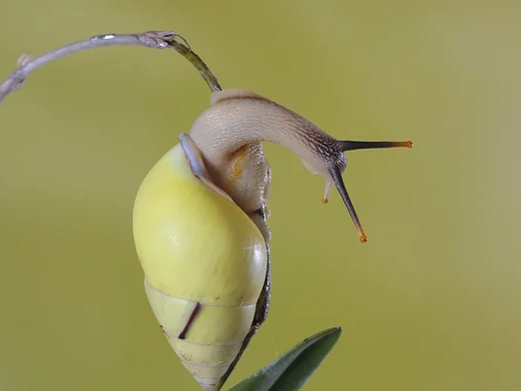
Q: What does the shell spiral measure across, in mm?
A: Around 20 mm, I'd say.
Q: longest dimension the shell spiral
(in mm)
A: I'd say 37 mm.
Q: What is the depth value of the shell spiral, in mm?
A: Roughly 156 mm.
